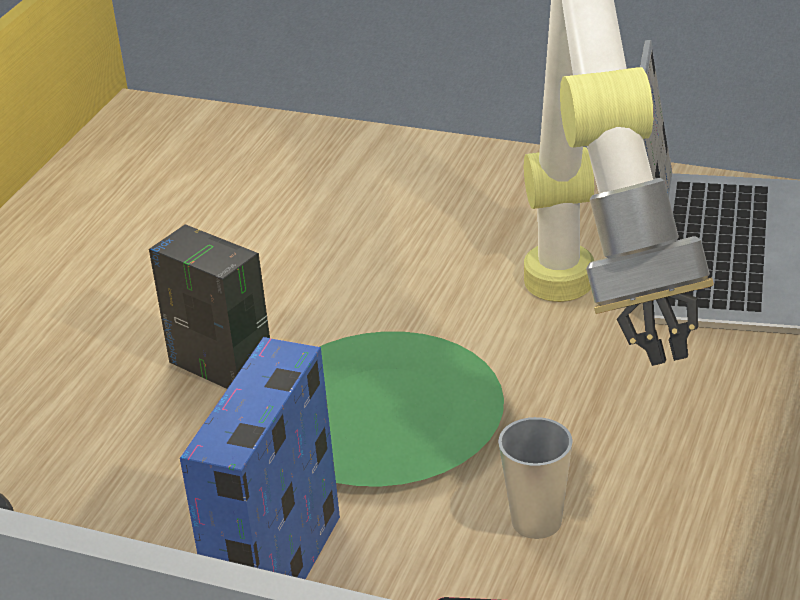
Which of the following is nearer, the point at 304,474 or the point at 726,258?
the point at 304,474

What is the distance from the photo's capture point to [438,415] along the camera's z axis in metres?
1.725

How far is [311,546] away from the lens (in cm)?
154.8

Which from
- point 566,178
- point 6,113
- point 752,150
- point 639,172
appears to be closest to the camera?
point 639,172

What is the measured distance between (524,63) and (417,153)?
6.572ft

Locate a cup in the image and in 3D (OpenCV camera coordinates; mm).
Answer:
(536, 481), at (126, 168, 1519)

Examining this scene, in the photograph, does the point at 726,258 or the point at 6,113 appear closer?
the point at 726,258

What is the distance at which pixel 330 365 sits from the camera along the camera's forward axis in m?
1.796

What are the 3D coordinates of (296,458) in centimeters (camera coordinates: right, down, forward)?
(-9.3, 14.2, 147.5)

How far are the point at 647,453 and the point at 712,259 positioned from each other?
33.9 centimetres

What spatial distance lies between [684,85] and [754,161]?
38.2 cm

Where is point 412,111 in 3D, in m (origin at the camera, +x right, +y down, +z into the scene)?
(0.030, -0.453, 3.950)

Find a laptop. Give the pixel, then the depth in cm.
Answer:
(732, 237), 194.6 cm

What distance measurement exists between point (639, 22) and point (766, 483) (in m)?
2.803

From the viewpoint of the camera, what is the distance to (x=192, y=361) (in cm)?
180.3

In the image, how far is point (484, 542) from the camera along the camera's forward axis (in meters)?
1.574

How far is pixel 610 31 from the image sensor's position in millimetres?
1447

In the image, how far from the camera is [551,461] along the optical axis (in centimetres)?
150.8

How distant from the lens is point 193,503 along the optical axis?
4.609ft
